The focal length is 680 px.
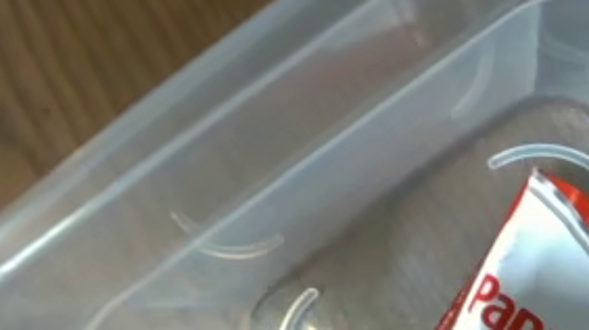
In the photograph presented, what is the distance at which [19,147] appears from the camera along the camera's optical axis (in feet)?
0.709

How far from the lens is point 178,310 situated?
0.192m

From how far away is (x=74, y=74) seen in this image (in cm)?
21.4

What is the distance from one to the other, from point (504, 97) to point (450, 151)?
0.020 meters

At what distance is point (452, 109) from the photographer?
173 mm

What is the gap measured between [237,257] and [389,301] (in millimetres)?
42

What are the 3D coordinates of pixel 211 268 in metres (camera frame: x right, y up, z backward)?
(-0.022, -0.028, -0.190)

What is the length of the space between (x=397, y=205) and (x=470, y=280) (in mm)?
42

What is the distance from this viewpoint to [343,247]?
7.11 inches

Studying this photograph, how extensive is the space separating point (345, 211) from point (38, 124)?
0.100 meters

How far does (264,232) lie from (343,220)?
0.022 metres

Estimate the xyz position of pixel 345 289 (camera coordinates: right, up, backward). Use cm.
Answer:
(1.4, -3.3, -17.9)

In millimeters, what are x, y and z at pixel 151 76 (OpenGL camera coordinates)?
(-41, 26, -207)

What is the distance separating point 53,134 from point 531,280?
0.487 feet

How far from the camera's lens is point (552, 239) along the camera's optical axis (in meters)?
0.130

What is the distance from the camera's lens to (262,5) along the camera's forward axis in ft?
0.651

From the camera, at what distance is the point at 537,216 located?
5.23 inches

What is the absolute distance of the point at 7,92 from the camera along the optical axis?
0.220 m
